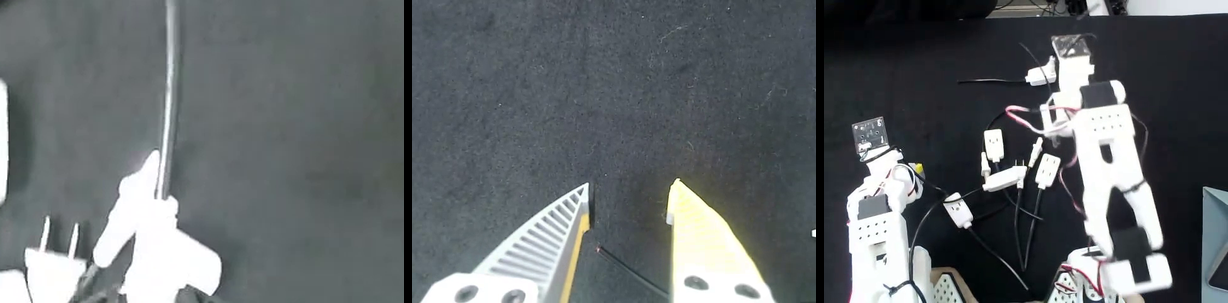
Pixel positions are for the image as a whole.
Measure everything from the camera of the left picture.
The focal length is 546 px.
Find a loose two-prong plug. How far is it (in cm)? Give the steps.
Position in the image: (54, 271)
Opposite edges: (26, 278), (80, 276)
Size in pixels = √((80 - 26)² + (278 - 276)²) = 54 px
True size ≈ 2.2 cm
Depth = focal length · true size / size in pixels = 546 · 2.2 / 54 = 22.2 cm
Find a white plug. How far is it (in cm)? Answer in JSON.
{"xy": [161, 259], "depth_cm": 13.2}
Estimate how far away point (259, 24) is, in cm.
21.4
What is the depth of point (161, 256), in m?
0.133
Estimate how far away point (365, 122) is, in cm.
21.8
